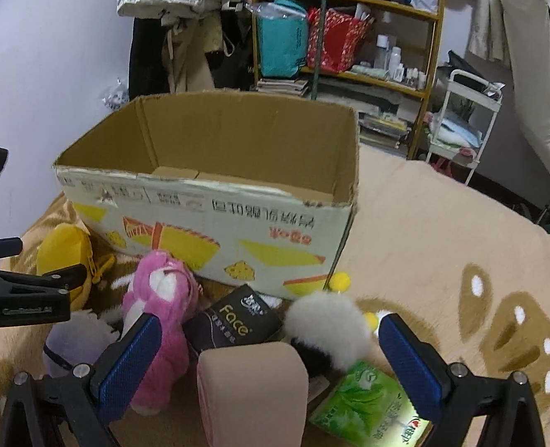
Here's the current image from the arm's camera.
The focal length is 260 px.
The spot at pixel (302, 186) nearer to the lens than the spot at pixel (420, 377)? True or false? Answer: false
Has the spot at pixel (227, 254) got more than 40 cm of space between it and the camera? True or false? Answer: false
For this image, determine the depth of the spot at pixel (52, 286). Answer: 12.3 cm
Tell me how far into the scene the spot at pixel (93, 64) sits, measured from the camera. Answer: 74.7 cm
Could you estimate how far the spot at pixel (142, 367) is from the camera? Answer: 7.6 cm
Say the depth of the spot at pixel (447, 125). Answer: 69.0 cm
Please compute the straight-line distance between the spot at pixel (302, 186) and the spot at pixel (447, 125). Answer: 75.0 cm
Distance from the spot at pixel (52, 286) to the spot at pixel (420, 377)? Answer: 21.1 cm
